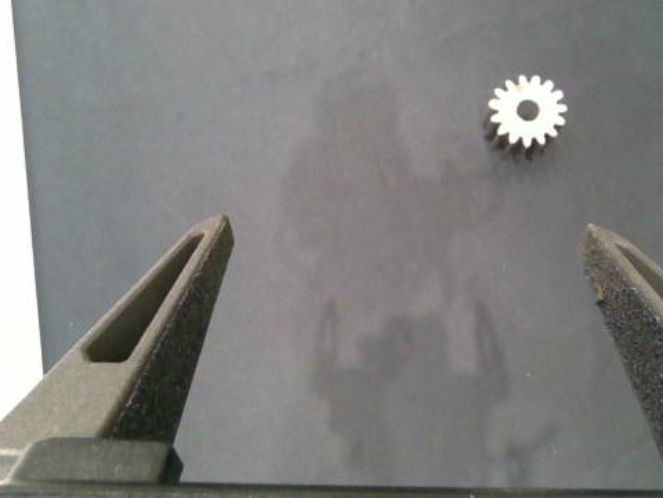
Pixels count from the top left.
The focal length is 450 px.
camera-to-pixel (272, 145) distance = 35.0 cm
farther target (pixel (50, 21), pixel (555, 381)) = Pixel (50, 21)
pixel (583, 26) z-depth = 32.4 cm
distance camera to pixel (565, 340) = 29.9 cm
